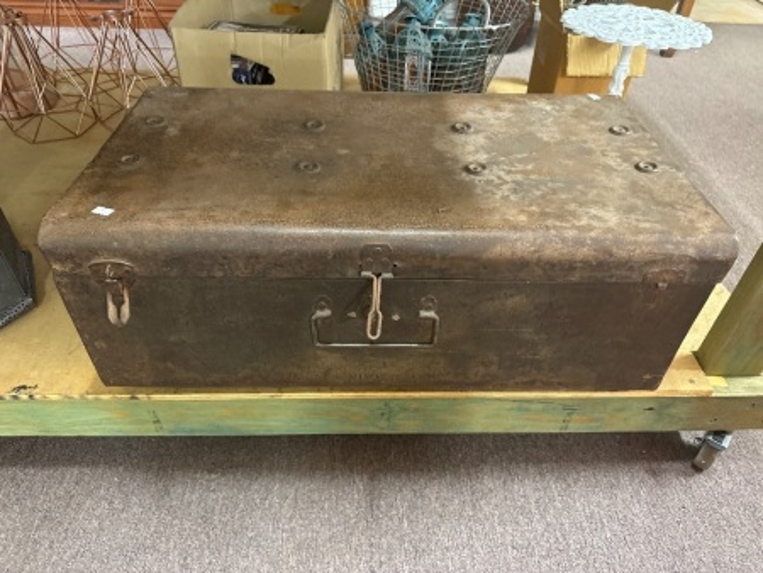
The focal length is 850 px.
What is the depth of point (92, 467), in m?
1.20
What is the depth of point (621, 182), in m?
1.02
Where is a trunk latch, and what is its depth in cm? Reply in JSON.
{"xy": [375, 273], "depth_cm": 94.5}
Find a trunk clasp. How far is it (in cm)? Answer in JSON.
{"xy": [116, 289], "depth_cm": 94.9}
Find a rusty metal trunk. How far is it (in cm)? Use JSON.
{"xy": [385, 246], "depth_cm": 93.4}
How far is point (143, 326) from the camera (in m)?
1.00
